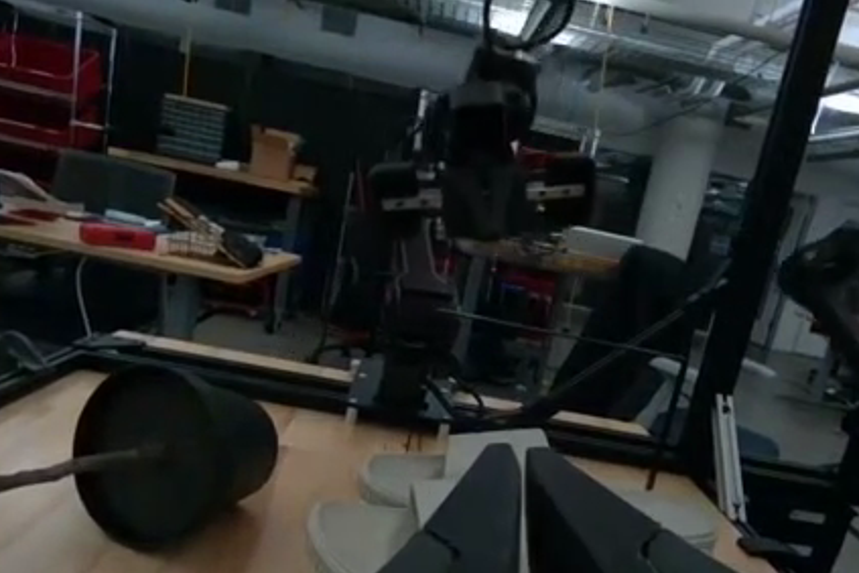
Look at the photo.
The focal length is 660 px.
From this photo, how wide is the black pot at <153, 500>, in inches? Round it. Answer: Roughly 5 in
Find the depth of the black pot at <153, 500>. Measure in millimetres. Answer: Roughly 444 mm
